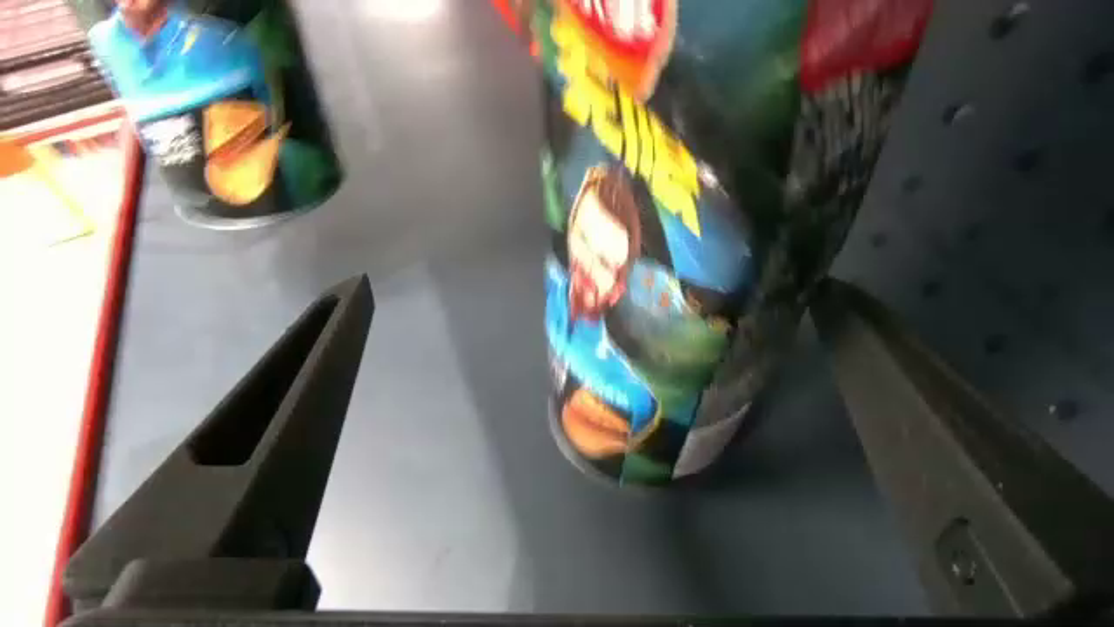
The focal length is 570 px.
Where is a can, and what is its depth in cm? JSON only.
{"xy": [199, 58], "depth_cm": 19.2}
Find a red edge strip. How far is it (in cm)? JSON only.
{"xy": [87, 455], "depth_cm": 22.4}
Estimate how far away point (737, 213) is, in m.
0.095
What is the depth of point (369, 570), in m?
0.201
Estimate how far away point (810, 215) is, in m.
0.096
